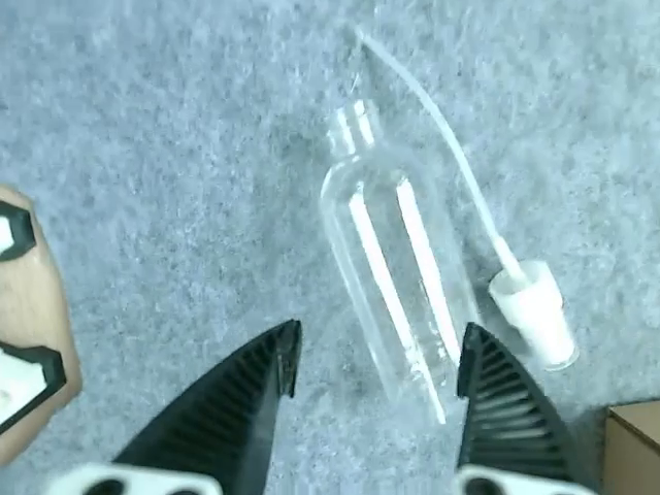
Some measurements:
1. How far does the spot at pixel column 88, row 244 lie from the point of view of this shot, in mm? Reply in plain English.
The spot at pixel column 88, row 244 appears at a camera distance of 175 mm.
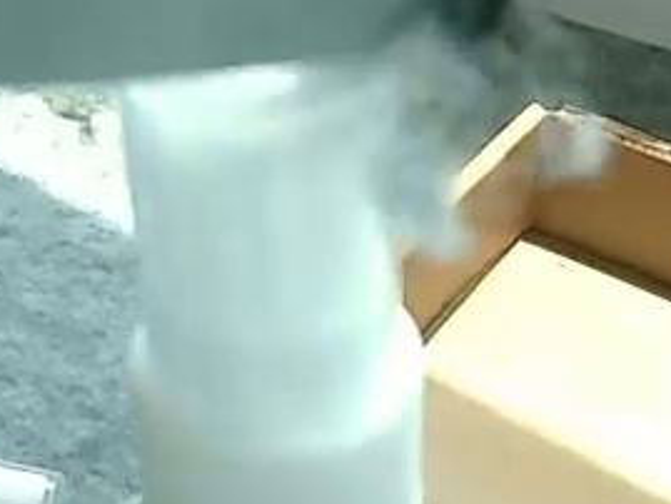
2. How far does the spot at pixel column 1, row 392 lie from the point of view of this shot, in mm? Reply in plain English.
The spot at pixel column 1, row 392 appears at a camera distance of 277 mm.
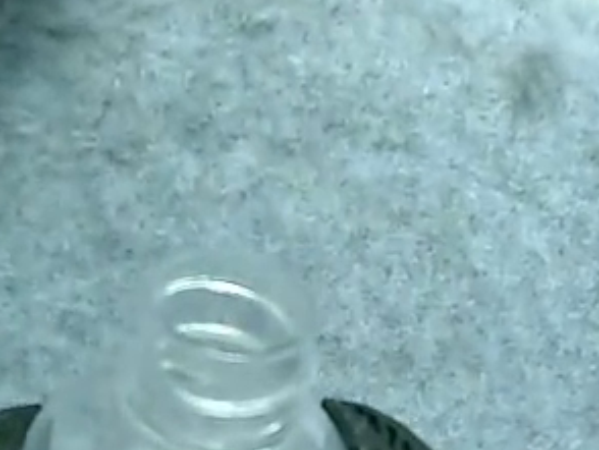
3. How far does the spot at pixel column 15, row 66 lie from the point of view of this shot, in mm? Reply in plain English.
The spot at pixel column 15, row 66 appears at a camera distance of 161 mm.
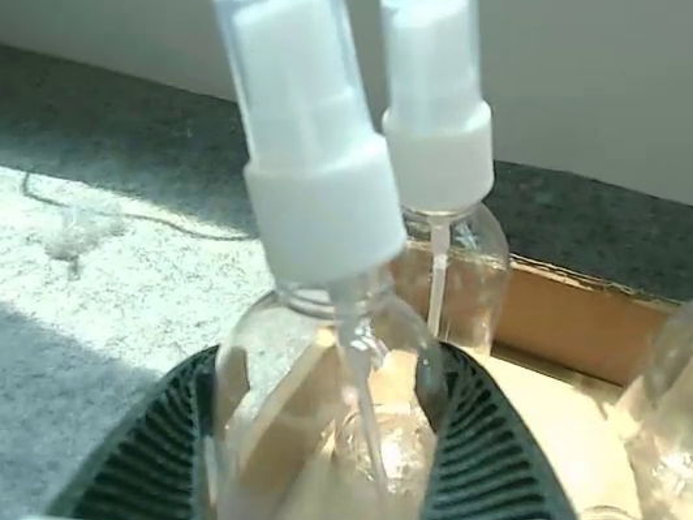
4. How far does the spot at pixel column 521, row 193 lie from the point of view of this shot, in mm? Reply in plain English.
The spot at pixel column 521, row 193 appears at a camera distance of 316 mm.
